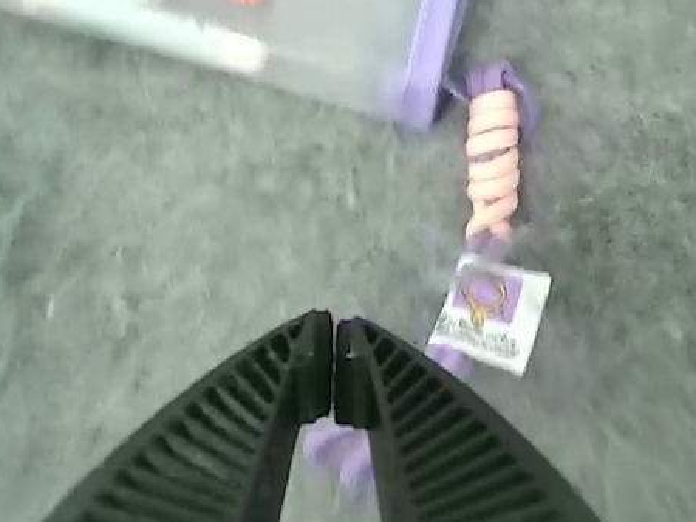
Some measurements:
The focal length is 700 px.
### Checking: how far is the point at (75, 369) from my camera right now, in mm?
230 millimeters

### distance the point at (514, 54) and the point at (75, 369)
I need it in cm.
17.2 centimeters

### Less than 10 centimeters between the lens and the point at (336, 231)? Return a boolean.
False

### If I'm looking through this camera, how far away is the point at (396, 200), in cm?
22.1 centimeters

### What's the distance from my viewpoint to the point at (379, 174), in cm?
22.2 centimeters

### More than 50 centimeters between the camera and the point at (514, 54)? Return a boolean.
False

